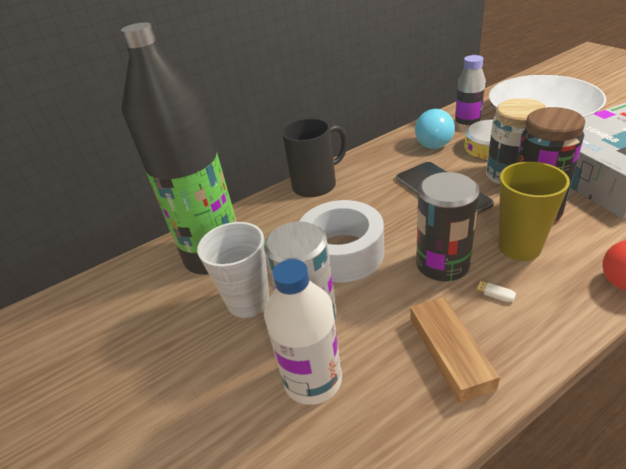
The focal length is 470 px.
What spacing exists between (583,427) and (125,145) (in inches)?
51.25

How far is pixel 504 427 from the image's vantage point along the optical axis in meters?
0.432

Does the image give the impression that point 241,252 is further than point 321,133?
No

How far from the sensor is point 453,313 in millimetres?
512

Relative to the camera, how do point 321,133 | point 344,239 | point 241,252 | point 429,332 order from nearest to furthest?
point 429,332, point 241,252, point 344,239, point 321,133

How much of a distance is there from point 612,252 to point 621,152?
19.6cm

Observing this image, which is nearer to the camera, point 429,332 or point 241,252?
point 429,332

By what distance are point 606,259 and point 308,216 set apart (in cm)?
35.7

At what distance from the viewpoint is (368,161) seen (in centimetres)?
81.7

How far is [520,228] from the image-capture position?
0.556 metres

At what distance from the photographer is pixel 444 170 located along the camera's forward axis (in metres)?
0.752

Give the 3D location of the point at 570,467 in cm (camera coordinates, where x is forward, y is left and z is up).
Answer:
(114.9, -62.7, -57.0)

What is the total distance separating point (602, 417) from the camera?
123.3 centimetres

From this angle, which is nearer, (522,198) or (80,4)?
(522,198)

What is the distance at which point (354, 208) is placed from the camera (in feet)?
2.092

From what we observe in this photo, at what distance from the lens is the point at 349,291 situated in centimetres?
58.7

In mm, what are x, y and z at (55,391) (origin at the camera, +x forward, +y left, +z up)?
(524, 287, -175)

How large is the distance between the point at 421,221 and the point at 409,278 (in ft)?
0.282

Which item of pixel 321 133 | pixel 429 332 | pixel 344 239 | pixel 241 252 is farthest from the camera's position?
pixel 321 133

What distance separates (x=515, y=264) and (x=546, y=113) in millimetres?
190

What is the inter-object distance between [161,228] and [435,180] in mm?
735

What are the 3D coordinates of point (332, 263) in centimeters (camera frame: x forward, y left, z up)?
(58.1, -2.5, -3.6)

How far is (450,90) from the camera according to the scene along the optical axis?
140.1 cm
